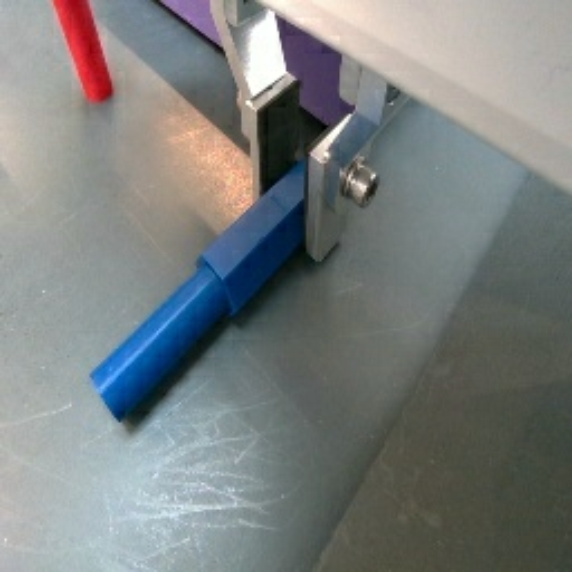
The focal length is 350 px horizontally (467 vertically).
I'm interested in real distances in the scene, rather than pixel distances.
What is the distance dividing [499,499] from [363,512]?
34 mm

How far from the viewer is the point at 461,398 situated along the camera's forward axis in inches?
3.99

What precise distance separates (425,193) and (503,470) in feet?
0.359

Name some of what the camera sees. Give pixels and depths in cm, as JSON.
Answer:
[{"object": "grey floor", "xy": [405, 425], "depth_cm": 10.6}]

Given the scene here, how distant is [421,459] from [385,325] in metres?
0.046

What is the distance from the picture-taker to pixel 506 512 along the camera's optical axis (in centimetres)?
7.5

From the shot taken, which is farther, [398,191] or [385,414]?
[398,191]

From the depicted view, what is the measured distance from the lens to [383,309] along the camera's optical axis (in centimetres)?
13.8

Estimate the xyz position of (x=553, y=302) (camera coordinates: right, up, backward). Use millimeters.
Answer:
(83, -4, -105)

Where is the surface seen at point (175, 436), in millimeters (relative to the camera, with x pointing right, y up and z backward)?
(-34, -37, -114)

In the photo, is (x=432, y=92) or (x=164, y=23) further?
(x=164, y=23)

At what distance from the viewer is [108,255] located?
14.4cm

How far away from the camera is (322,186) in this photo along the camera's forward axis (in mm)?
124

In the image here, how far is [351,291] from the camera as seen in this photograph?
0.463 feet

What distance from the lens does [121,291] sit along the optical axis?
137 millimetres

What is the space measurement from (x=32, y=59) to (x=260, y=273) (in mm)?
178

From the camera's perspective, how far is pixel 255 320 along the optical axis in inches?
5.27

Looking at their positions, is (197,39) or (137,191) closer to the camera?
(137,191)
